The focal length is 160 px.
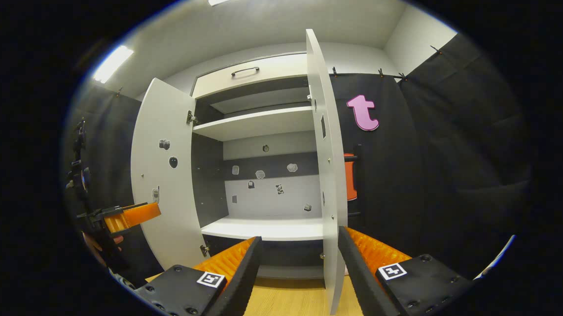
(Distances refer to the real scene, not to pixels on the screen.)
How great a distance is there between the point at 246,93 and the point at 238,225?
2.055ft

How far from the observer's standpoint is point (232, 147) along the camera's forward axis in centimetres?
83.2

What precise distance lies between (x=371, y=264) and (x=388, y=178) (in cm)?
90.4

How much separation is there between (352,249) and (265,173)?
711 millimetres

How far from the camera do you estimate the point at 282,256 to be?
2.155ft

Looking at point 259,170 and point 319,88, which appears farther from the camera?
point 259,170

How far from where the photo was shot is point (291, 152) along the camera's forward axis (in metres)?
0.772

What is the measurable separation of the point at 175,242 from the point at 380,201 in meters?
1.034

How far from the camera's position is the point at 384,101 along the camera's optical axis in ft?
2.673

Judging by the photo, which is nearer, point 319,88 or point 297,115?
point 319,88

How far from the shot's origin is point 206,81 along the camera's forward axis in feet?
1.880

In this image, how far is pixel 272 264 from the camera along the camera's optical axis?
644 millimetres

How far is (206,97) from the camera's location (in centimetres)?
57.7

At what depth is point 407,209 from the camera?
26.66 inches

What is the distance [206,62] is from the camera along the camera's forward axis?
1618 mm

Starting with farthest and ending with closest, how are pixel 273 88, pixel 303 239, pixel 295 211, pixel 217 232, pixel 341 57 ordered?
1. pixel 341 57
2. pixel 295 211
3. pixel 273 88
4. pixel 217 232
5. pixel 303 239

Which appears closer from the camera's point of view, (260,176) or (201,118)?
(201,118)

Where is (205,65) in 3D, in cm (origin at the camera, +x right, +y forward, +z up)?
(-105.8, 160.7, 143.6)

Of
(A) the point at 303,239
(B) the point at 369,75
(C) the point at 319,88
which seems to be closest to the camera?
(C) the point at 319,88

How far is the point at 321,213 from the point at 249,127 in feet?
1.845

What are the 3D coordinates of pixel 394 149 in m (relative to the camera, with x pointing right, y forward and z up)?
(0.672, 0.768, 0.069)

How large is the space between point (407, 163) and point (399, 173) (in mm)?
96

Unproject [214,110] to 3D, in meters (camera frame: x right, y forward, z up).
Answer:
(-0.341, 0.714, 0.272)
